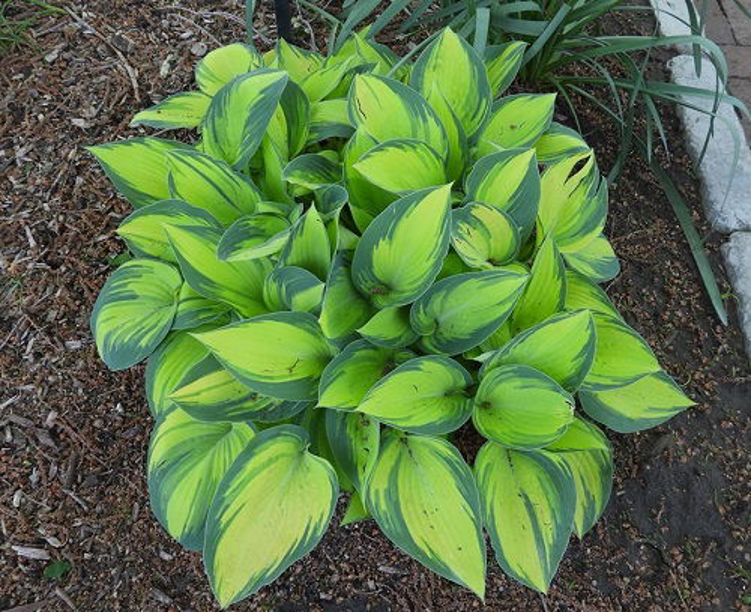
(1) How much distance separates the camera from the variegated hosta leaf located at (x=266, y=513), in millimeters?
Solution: Maybe 922 mm.
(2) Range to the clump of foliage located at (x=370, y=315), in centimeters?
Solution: Its depth is about 98.1 cm.
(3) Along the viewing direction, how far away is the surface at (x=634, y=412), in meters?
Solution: The depth is 0.993 m.
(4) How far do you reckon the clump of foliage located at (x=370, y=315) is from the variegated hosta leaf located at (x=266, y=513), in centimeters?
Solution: Straight line: 18.8 cm.
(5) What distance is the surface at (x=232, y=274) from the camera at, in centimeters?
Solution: Its depth is about 98.5 cm.
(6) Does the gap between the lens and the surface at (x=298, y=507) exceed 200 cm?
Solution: no
